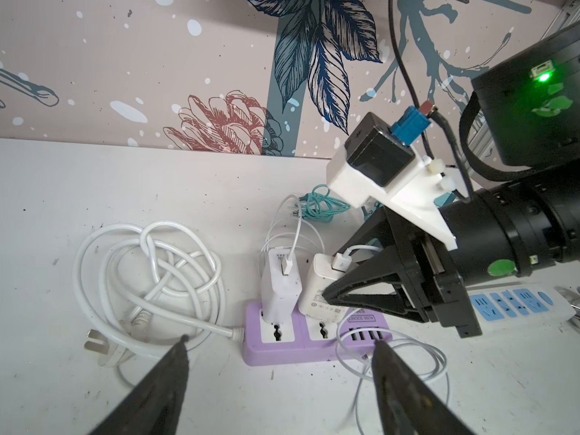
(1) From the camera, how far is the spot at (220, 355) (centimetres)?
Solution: 24.7
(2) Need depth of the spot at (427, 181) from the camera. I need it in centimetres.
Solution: 15.9
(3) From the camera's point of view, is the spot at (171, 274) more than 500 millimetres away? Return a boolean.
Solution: false
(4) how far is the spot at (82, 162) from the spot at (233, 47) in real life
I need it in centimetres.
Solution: 33.6
